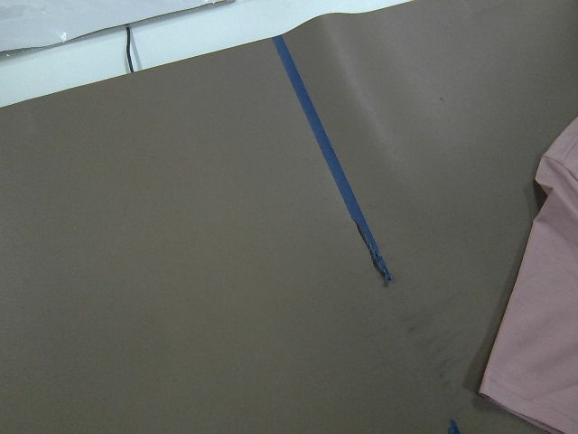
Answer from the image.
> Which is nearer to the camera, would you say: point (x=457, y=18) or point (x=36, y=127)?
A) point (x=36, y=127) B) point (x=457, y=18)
A
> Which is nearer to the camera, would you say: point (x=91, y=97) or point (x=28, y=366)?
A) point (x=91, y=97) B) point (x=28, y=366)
B
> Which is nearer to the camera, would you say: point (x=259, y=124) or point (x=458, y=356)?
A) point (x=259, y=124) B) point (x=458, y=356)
B
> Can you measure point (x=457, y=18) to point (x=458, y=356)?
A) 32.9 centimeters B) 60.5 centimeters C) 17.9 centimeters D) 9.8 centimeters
A
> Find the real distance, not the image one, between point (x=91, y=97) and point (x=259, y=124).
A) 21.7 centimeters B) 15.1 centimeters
B
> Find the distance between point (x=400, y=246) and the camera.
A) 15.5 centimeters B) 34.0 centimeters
B
